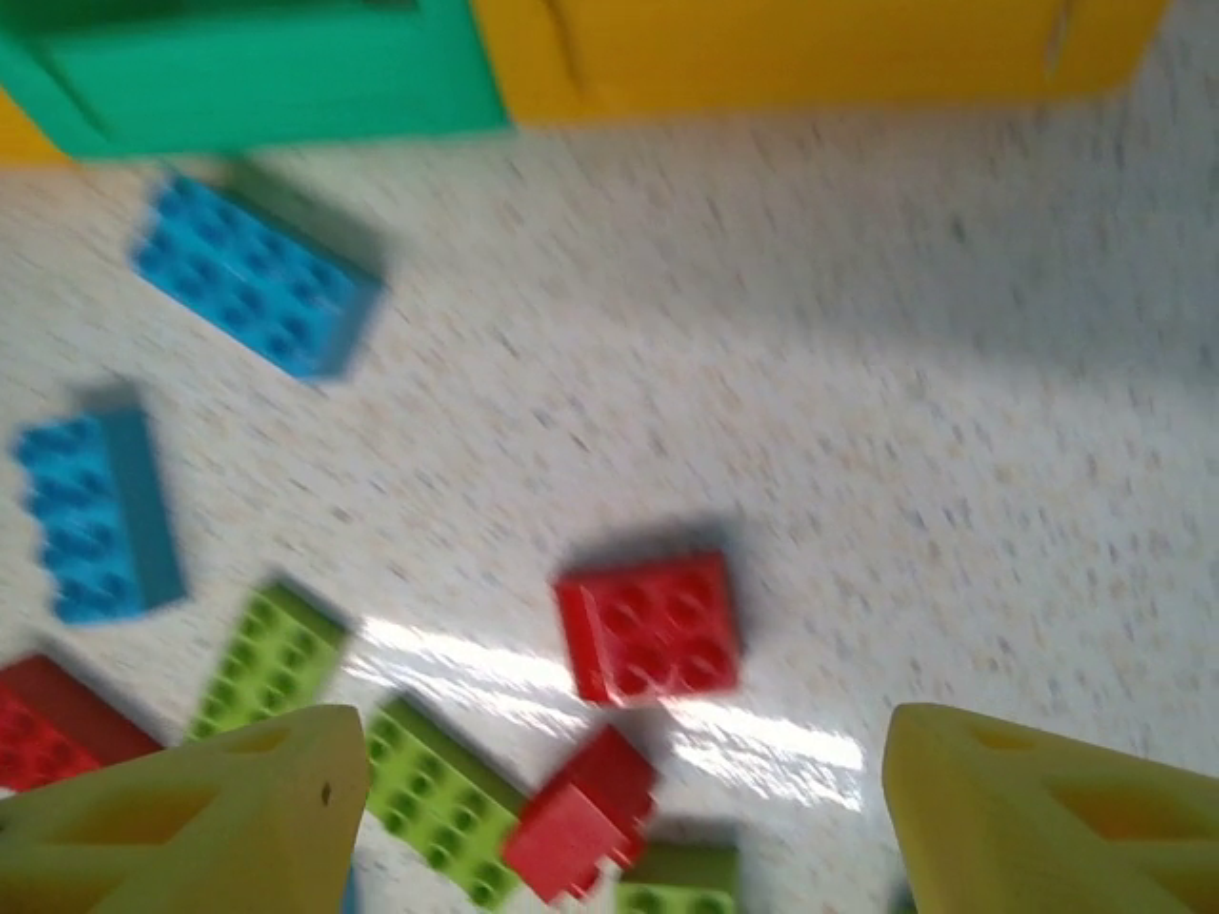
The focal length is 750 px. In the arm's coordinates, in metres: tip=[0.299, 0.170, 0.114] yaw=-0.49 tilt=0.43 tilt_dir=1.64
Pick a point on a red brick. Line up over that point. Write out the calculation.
Red brick: at (650, 625)
Going straight down, the gripper lands at: (710, 571)
Offset right in the image ≈ -0.014 m
Offset up in the image ≈ -0.013 m
Image right, in the arm's axes = (cos(yaw), sin(yaw)) = (cos(-0.49), sin(-0.49)) = (0.882, -0.471)
Image up, in the arm's axes = (-sin(yaw), cos(yaw)) = (0.471, 0.882)
Move = offset right * image right + offset up * image up = -0.014 * (0.882, -0.471) + (-0.013) * (0.471, 0.882) = (-0.018, -0.005) m
Goal = tip + move = (0.299, 0.170) + (-0.018, -0.005) = (0.281, 0.165) m
Distance to move = sqrt((-0.018)^2 + (-0.005)^2) = 0.019 m
Lined up before the move (within 0.02 m)? 0.019 < 0.02, so yes
